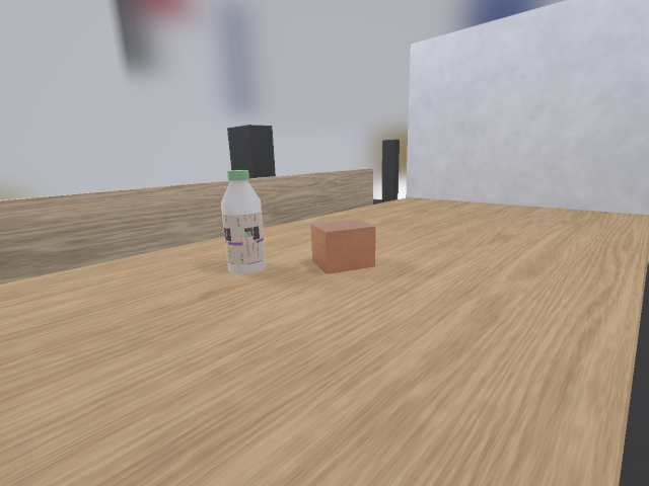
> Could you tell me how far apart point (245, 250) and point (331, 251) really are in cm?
Approx. 12 cm
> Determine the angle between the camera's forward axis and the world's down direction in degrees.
Approx. 75°
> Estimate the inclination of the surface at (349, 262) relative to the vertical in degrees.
Approx. 0°
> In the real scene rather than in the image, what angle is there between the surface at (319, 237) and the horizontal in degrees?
Approx. 90°
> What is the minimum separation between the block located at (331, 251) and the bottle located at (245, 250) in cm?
Approx. 7 cm
